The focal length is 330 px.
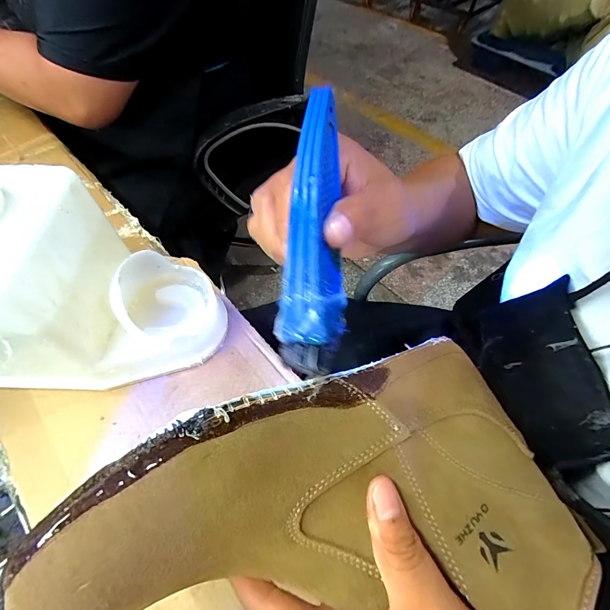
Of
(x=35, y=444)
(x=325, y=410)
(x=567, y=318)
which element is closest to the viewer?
(x=325, y=410)

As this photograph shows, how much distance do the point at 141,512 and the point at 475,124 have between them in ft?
8.386

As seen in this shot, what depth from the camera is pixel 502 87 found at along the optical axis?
2235mm

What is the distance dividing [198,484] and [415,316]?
0.430 metres

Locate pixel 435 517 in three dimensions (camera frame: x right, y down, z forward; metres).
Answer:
(0.062, 0.101, 0.159)

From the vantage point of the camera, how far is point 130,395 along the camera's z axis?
32.2cm

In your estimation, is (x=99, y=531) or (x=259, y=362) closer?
(x=99, y=531)

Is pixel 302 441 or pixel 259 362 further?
pixel 259 362

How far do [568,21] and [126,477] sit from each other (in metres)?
2.945

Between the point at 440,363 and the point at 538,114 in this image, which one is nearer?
the point at 440,363

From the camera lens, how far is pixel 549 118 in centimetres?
26.0

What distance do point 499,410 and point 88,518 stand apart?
0.671 feet

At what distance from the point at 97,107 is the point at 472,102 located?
2331mm

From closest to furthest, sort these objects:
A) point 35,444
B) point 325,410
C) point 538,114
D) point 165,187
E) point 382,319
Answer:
point 325,410, point 538,114, point 35,444, point 382,319, point 165,187

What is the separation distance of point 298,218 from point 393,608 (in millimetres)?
171

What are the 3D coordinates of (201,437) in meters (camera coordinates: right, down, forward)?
(-0.042, 0.054, 0.135)

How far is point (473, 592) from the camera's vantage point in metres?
0.145

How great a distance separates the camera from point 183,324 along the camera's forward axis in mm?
328

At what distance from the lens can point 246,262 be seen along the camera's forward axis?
1332 mm

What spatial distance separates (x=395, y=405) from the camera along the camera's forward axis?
6.70 inches

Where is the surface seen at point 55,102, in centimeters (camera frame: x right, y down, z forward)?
(-34.9, -28.4, 46.7)

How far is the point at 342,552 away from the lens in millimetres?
148

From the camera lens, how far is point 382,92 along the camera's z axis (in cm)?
224.4
